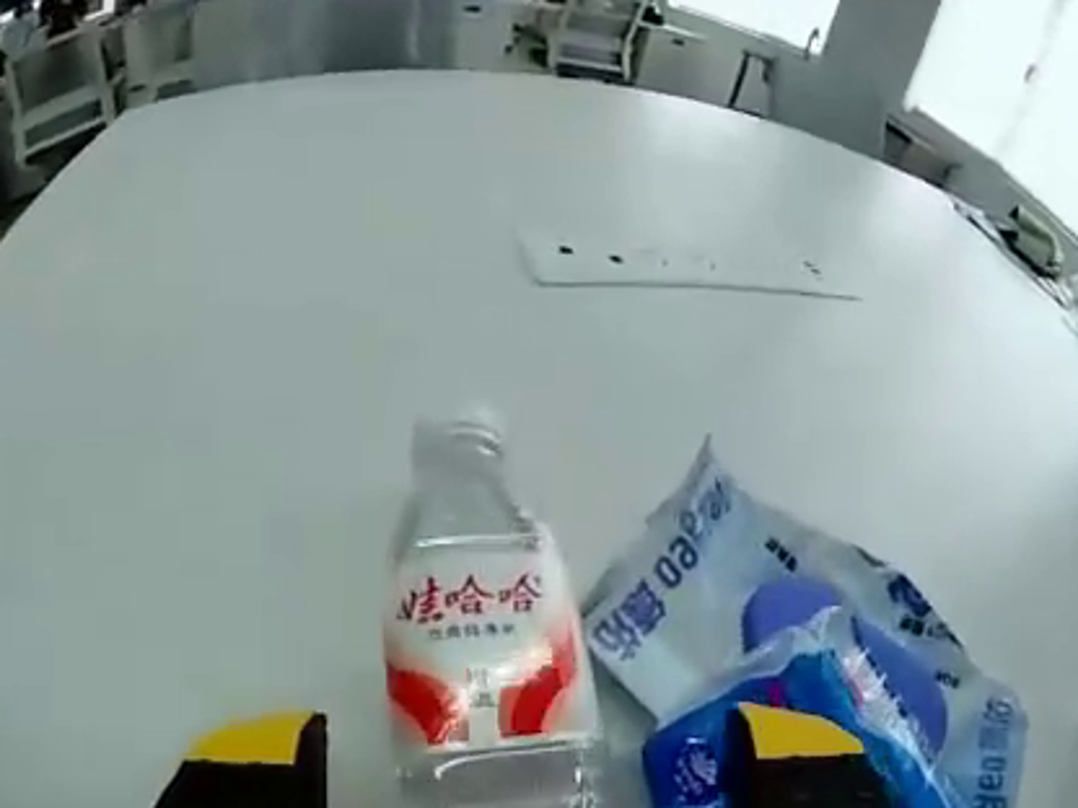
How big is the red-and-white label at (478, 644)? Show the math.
True span ~ 4.6 cm
Edges: (387, 657), (579, 631)
Apparent span = sqrt((579 - 387)**2 + (657 - 631)**2) = 194 px
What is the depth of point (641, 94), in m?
0.708
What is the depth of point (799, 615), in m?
0.186
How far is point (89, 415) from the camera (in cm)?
19.7
